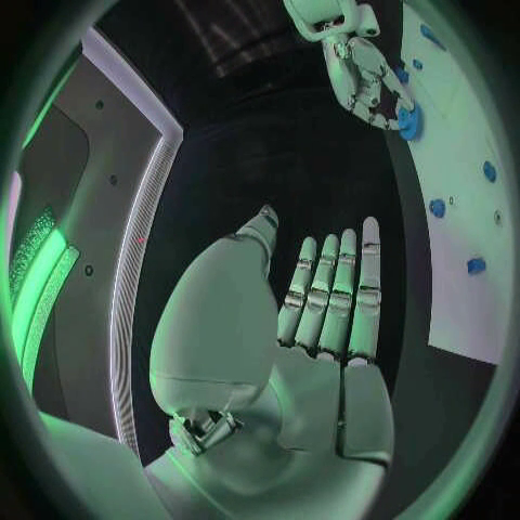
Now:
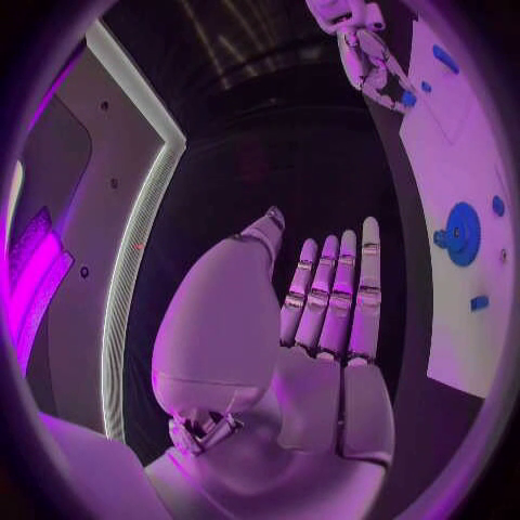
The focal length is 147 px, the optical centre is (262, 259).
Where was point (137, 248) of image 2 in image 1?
[139, 242]
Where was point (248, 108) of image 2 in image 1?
[245, 94]
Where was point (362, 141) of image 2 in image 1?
[361, 122]
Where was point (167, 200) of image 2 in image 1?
[167, 192]
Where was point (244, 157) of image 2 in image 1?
[242, 143]
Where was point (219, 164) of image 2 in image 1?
[218, 151]
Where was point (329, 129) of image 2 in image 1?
[328, 111]
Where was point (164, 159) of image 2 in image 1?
[162, 152]
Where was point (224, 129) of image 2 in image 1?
[222, 117]
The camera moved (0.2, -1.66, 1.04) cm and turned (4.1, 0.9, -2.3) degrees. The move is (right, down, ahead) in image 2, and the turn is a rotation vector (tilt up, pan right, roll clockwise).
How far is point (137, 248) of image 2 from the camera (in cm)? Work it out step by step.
Same point in image 1: (139, 242)
Lens distortion: too large to triangulate
Estimated depth ≈ 107.2 cm
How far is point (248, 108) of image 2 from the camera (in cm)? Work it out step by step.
Same point in image 1: (245, 94)
Lens distortion: too large to triangulate
Estimated depth ≈ 113.1 cm
